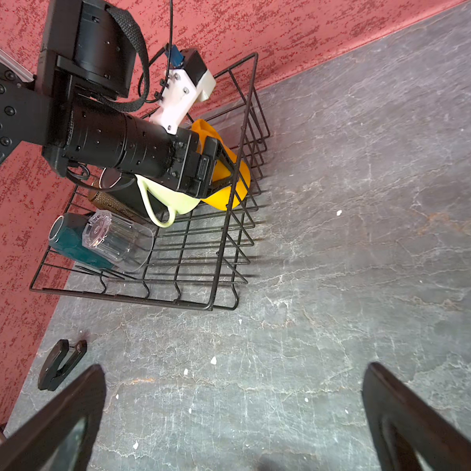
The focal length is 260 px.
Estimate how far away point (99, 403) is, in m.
0.093
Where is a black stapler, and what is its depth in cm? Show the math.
Location: (59, 363)
Endpoints: (39, 388), (73, 345)
Apparent size = sqrt((73 - 39)^2 + (388 - 345)^2) = 55 px
Actual size ≈ 9.9 cm
Distance from the camera = focal length * actual size / apparent size = 260 * 9.9 / 55 = 46.8 cm
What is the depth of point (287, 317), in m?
0.319
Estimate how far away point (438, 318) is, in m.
0.240
